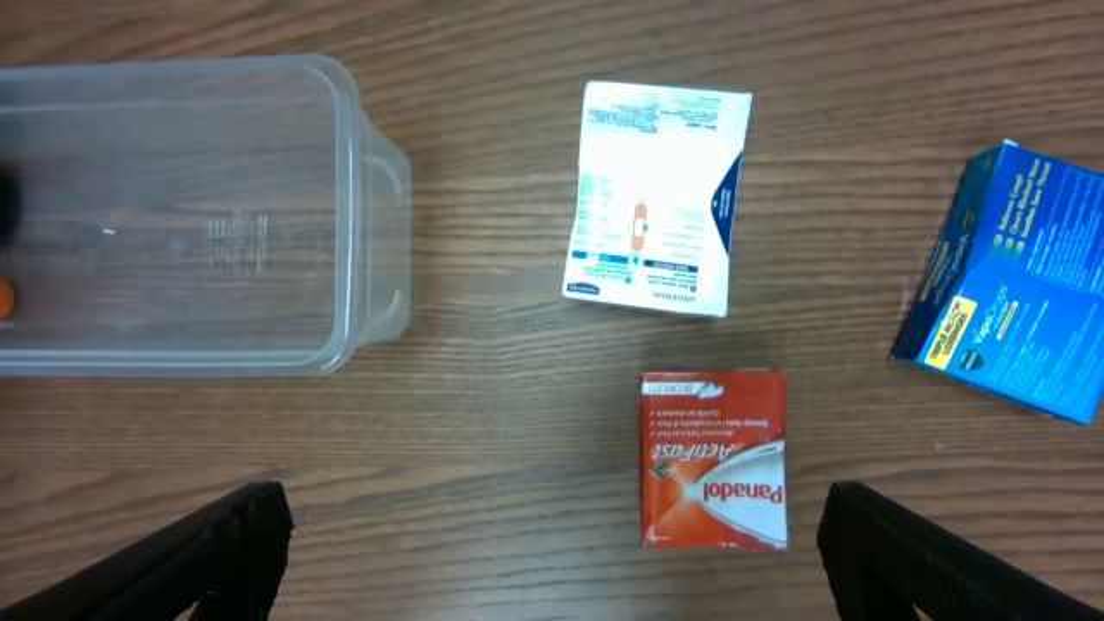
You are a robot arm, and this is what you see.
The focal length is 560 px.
Horizontally in the photo, is the path from the red box @ <711, 413> to the blue box @ <1003, 328> to the right or to the left?
Right
Down or up: in the picture, where is the red box @ <711, 413> compared with the container @ <204, 252>?
Down
The blue box @ <1003, 328> doesn't move. Which way, right or left, does the container @ <204, 252> need to travel in the image to reach it?
Right
Is the width of the red box @ <711, 413> greater than 10 cm? Write 1 for yes and 0 for no.
0
